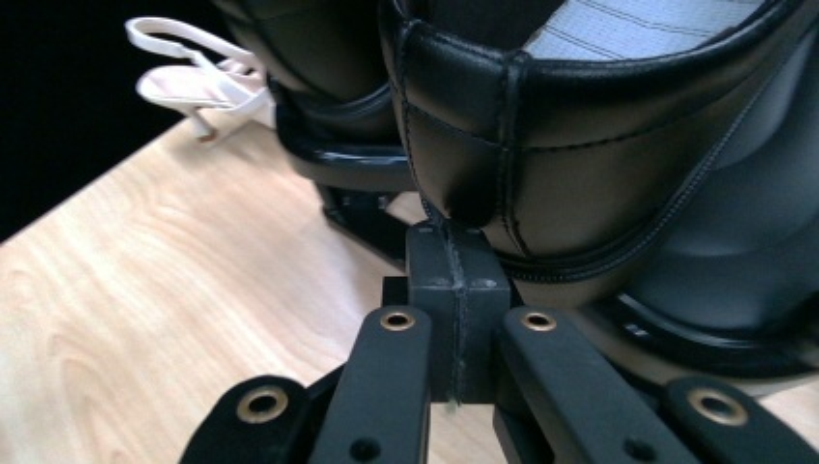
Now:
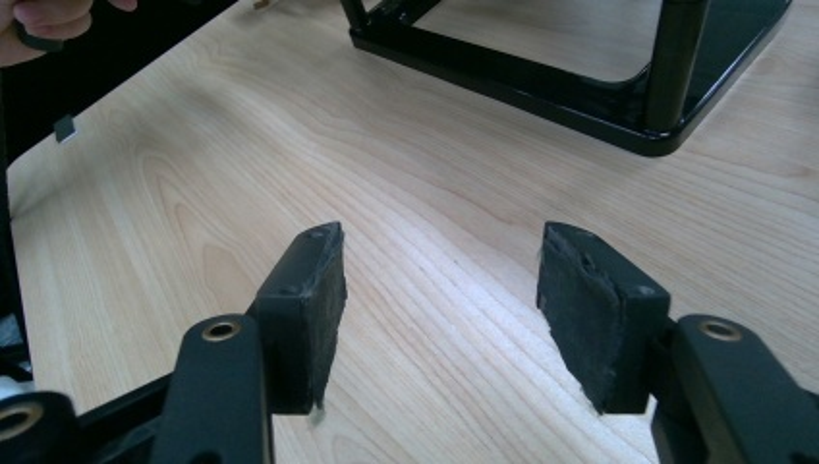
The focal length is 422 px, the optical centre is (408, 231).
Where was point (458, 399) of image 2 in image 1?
out of view
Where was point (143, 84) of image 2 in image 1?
[59, 233]
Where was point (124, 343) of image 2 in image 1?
out of view
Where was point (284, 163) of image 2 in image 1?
hidden
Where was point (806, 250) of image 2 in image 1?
out of view
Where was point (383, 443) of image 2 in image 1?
out of view
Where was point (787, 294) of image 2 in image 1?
out of view
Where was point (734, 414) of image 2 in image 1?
on the gripper
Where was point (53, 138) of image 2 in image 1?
out of view
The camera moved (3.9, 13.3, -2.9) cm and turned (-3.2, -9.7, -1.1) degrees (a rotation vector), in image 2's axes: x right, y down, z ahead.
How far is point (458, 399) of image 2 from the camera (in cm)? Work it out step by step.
In image 1: out of view, so can't triangulate
Estimated depth ≈ 17.3 cm
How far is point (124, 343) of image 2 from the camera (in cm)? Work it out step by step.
In image 1: out of view, so can't triangulate
Estimated depth ≈ 24.7 cm
